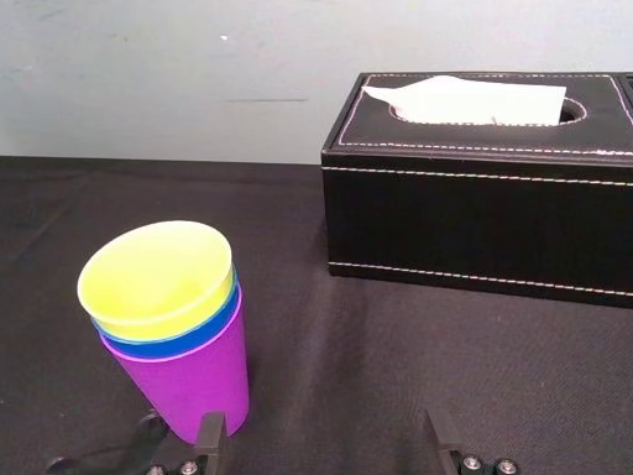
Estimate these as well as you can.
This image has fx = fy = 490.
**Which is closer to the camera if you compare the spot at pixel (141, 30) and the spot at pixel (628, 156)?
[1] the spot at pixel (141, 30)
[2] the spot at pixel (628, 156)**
2

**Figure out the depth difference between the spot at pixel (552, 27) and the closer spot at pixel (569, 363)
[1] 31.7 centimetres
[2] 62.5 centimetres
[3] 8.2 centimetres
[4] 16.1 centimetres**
1

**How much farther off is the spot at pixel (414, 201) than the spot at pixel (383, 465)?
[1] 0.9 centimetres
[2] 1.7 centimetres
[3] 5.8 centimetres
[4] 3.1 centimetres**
3

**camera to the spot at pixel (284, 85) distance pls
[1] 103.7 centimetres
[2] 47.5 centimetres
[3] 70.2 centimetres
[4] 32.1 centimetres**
3

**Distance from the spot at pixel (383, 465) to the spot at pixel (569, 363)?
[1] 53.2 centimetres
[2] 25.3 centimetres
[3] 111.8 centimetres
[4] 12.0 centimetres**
4

